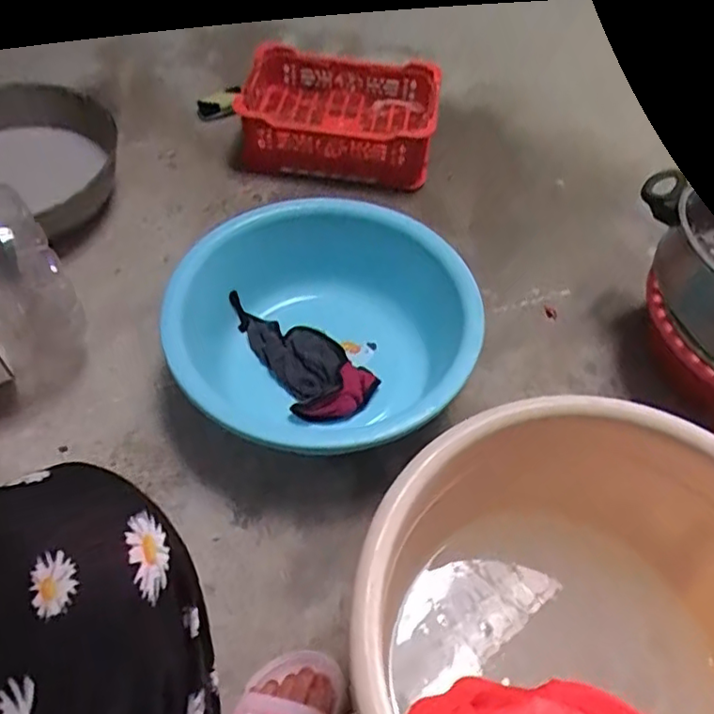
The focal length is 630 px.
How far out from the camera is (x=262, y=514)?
71.6 cm

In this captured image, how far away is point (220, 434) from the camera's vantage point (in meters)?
0.763

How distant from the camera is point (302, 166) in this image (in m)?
1.098

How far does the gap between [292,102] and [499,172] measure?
1.327 feet

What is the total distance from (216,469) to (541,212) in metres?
0.660

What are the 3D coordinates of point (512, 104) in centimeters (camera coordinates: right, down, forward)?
(31.0, -50.2, 125.3)

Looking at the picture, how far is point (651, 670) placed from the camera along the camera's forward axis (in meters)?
0.541

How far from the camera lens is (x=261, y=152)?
101.6 cm

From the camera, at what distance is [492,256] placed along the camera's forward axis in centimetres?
97.8

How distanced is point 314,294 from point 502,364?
10.82 inches

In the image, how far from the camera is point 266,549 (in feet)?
2.273

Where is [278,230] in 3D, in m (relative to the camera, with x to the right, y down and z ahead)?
(-0.101, -0.163, 0.813)

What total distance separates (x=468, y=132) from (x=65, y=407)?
34.37 inches

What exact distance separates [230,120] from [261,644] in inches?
33.88

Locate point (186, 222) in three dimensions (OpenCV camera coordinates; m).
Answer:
(-0.273, -0.216, 1.008)

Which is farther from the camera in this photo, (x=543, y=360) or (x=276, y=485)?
(x=543, y=360)

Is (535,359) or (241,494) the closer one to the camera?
(241,494)

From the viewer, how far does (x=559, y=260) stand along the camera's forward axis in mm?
978

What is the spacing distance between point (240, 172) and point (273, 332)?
12.72 inches

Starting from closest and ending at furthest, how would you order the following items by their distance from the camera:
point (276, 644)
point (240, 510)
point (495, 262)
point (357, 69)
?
point (276, 644)
point (240, 510)
point (495, 262)
point (357, 69)

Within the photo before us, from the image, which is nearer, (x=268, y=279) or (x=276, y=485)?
(x=276, y=485)

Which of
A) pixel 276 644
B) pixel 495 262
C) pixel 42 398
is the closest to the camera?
pixel 276 644

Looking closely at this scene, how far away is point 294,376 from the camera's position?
801mm
